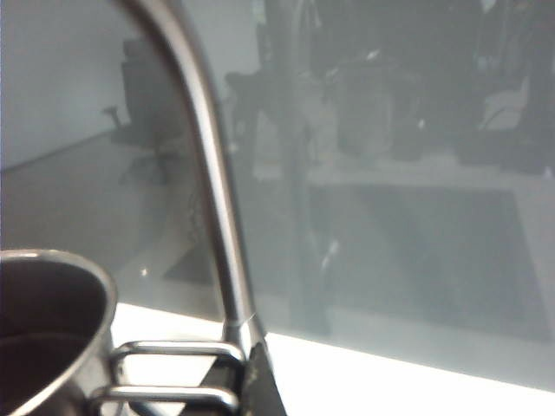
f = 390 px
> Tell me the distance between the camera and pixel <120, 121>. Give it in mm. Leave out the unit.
336
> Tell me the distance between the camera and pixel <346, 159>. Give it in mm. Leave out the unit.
282
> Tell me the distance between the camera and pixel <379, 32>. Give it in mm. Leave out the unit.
239
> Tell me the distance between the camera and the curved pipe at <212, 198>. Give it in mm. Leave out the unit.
243
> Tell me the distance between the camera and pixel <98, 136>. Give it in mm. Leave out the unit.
352
